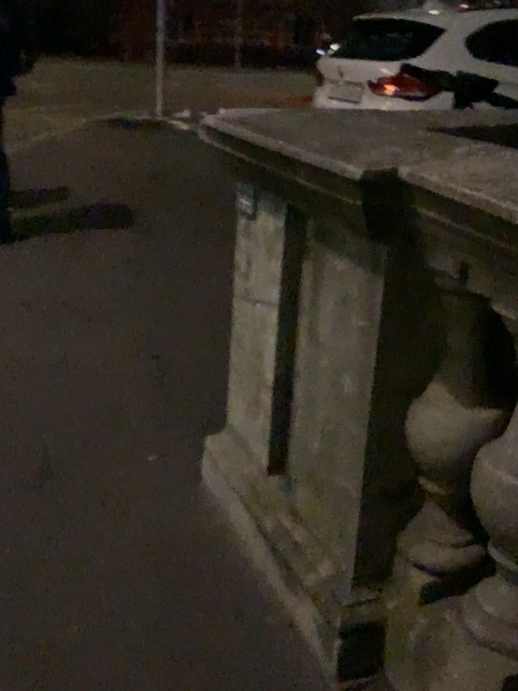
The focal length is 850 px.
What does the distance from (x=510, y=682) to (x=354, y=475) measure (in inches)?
17.1

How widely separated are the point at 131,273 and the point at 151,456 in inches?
76.5

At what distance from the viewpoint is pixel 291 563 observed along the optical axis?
1.92 meters

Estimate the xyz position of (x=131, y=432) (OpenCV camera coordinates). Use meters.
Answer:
(-0.41, 0.28, 2.73)

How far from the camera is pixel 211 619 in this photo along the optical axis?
1.94 m

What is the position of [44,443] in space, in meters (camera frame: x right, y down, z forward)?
(-0.66, 0.30, 2.62)

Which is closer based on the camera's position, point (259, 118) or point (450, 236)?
point (450, 236)

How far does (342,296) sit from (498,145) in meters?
0.39

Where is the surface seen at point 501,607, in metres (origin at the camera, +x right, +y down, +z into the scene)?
(0.42, 0.45, 1.52)

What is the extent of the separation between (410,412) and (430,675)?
0.48 m

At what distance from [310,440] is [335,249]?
1.50 ft

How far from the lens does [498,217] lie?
1169mm

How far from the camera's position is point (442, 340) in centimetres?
160

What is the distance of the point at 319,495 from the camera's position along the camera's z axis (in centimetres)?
186

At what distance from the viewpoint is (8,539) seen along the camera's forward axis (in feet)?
7.10

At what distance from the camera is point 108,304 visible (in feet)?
12.8

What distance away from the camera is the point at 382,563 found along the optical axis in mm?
1743

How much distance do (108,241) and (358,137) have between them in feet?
11.6

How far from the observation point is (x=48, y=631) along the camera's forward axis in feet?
6.14
